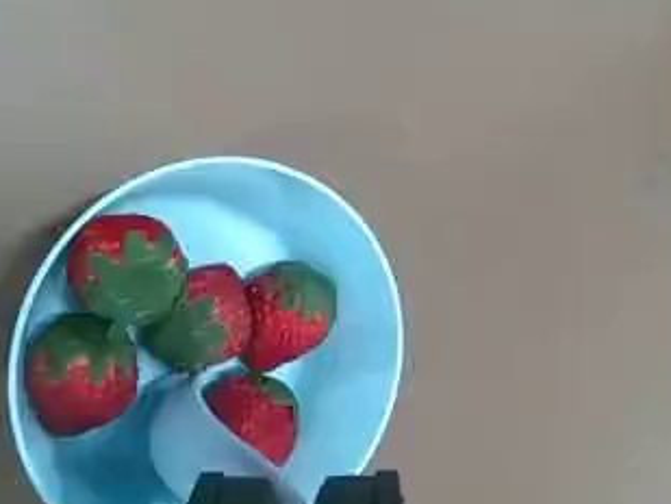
[request] Camera-to-blue bowl @ x=350, y=355 range, in cm?
[reply] 28.1
[request] How far does the camera sit from pixel x=556, y=209, in cm?
[reply] 36.3
[request] If you measured from the camera, would pixel x=105, y=253 or pixel x=320, y=1 be closer?
[reply] pixel x=105, y=253
